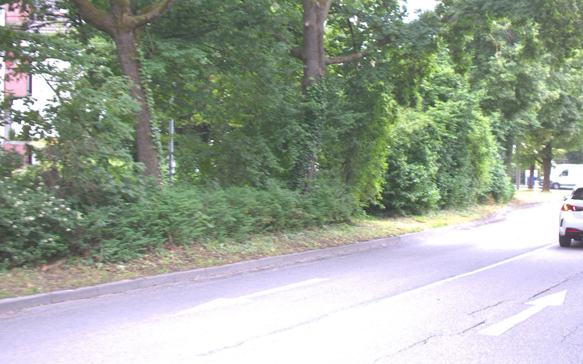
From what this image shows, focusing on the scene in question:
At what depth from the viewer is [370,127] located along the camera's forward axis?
26.8 metres

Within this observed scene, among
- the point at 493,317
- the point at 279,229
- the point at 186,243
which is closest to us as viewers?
the point at 493,317

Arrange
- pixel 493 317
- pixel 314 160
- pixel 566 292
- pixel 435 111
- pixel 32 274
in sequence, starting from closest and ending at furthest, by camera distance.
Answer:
pixel 493 317 < pixel 32 274 < pixel 566 292 < pixel 314 160 < pixel 435 111

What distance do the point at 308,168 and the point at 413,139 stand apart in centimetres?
854

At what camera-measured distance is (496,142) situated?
46.5 meters

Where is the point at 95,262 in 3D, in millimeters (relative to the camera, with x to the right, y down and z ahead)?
(-2719, 1112, 15261)

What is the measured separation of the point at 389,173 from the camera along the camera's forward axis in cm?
2859

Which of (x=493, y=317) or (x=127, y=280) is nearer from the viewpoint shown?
(x=493, y=317)

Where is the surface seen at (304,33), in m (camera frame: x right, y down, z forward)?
(0.33, -3.77, 28.05)

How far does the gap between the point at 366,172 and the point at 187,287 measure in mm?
12492

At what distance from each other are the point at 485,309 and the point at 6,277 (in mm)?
5784

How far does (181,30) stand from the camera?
20.8m

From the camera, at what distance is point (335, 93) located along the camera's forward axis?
24.6 meters

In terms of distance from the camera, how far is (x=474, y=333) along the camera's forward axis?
10723 millimetres

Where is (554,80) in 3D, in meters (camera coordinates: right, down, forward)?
(9.64, -3.70, 40.25)

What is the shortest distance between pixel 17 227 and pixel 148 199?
2.88m

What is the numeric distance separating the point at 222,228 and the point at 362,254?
11.7ft

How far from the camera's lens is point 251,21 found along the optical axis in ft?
65.2

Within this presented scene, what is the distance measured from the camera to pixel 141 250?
16.2 metres

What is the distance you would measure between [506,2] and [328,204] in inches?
227

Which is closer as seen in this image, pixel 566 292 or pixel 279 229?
pixel 566 292

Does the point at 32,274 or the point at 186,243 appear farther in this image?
the point at 186,243

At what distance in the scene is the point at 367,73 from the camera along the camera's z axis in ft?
88.3
